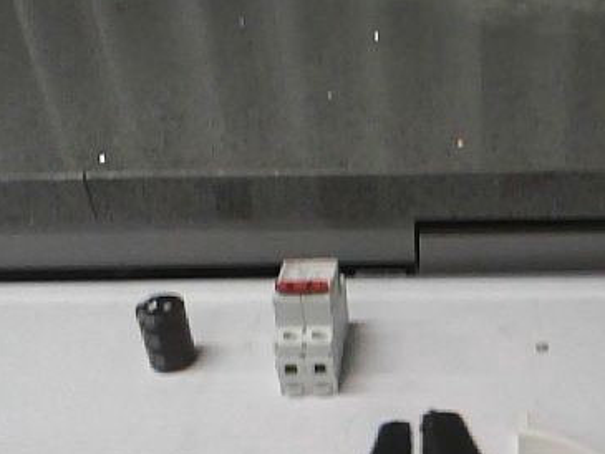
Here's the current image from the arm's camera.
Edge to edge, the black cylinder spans 1 inch.
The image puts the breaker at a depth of 19 inches.
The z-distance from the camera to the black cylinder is 20 inches.
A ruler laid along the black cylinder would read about 2 inches.
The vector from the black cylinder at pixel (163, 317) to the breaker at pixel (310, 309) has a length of 4 inches.
